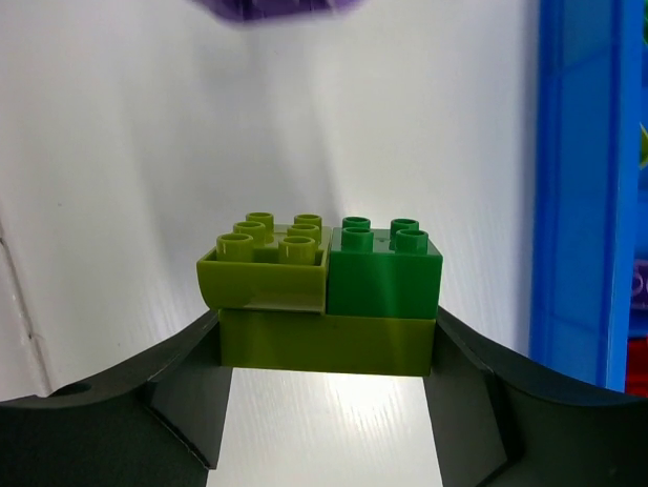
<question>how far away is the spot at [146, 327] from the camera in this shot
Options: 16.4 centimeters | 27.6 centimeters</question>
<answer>27.6 centimeters</answer>
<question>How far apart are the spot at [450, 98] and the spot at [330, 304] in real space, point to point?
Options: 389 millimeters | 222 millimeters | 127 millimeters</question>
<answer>222 millimeters</answer>
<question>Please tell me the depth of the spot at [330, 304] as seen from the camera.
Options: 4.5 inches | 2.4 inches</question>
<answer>4.5 inches</answer>
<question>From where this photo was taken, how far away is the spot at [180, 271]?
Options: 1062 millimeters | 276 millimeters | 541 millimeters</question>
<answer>276 millimeters</answer>
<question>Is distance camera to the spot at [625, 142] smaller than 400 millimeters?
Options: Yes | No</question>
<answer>Yes</answer>
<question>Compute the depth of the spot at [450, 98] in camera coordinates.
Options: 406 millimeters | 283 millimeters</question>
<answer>283 millimeters</answer>
